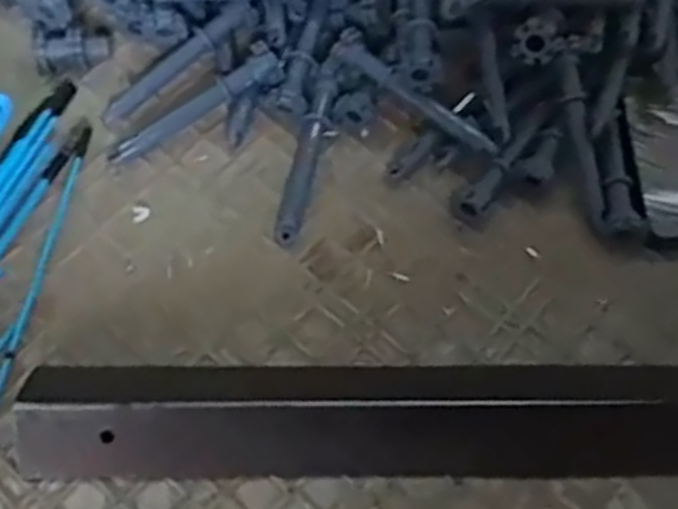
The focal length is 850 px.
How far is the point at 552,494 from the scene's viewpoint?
1.191ft

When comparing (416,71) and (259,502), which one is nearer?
(259,502)

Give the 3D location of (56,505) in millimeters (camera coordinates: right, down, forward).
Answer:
(-118, 104, 349)

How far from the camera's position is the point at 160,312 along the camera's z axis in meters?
0.388

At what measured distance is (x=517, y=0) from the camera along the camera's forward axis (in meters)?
0.426

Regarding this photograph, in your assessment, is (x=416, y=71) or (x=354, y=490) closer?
(x=354, y=490)

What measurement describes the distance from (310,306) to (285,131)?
96 mm

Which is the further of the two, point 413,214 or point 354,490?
point 413,214

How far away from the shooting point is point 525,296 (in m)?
0.400

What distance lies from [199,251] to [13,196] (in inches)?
3.46

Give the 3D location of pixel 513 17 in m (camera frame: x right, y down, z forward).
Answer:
(0.088, -0.120, 0.439)

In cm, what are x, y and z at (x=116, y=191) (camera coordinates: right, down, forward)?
(-10.9, -3.1, 41.3)

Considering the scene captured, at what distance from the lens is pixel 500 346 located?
39.2cm

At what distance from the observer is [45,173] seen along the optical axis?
40.5cm

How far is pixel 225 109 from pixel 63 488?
0.650ft

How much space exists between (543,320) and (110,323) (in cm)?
19.9

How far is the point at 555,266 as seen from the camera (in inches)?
16.00

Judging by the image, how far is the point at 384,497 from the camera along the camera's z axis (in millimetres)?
359

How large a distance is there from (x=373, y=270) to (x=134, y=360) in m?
0.118

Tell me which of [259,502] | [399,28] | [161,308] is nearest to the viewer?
[259,502]

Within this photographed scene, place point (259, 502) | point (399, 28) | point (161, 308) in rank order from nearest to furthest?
point (259, 502) < point (161, 308) < point (399, 28)

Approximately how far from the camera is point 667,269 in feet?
1.337

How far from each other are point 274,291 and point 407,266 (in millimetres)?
65
